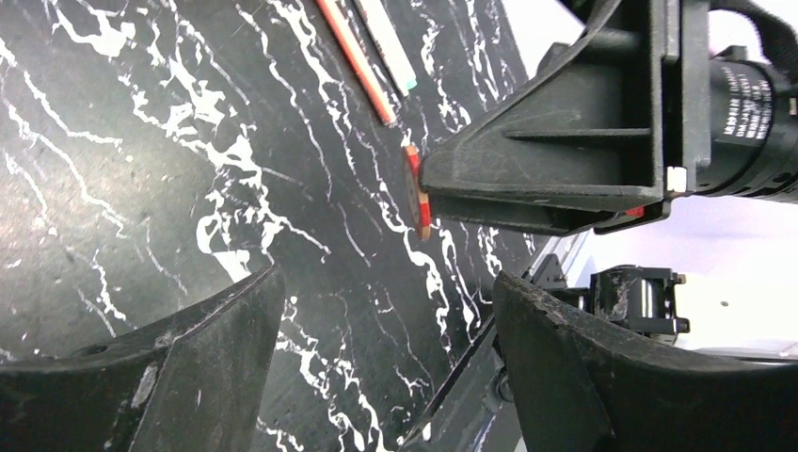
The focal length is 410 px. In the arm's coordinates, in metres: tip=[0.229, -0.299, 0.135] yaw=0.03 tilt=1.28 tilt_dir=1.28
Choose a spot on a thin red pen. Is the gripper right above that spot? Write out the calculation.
Thin red pen: pixel (356, 61)
Where the gripper would land: (230, 299)
Gap right in the picture ≈ 0.078 m
Gap up in the picture ≈ 0.193 m
Picture right, in the arm's axes = (cos(yaw), sin(yaw)) = (cos(0.03), sin(0.03)) = (1.000, 0.030)
Picture up, in the arm's axes = (-sin(yaw), cos(yaw)) = (-0.030, 1.000)
Move = gap right * picture right + gap up * picture up = 0.078 * (1.000, 0.030) + 0.193 * (-0.030, 1.000) = (0.072, 0.195) m
Target = tip + move = (0.229, -0.299) + (0.072, 0.195) = (0.301, -0.104) m
Distance to move = sqrt(0.072^2 + 0.195^2) = 0.208 m
Lined up (within 0.02 m)? 0.208 >= 0.02, so no
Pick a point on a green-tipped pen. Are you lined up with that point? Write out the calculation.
Green-tipped pen: pixel (386, 42)
Where the gripper would land: (230, 299)
Gap right in the picture ≈ 0.109 m
Gap up in the picture ≈ 0.228 m
Picture right, in the arm's axes = (cos(yaw), sin(yaw)) = (cos(0.03), sin(0.03)) = (1.000, 0.030)
Picture up, in the arm's axes = (-sin(yaw), cos(yaw)) = (-0.030, 1.000)
Move = gap right * picture right + gap up * picture up = 0.109 * (1.000, 0.030) + 0.228 * (-0.030, 1.000) = (0.102, 0.231) m
Target = tip + move = (0.229, -0.299) + (0.102, 0.231) = (0.331, -0.068) m
Distance to move = sqrt(0.102^2 + 0.231^2) = 0.253 m
Lined up (within 0.02 m)? 0.253 >= 0.02, so no
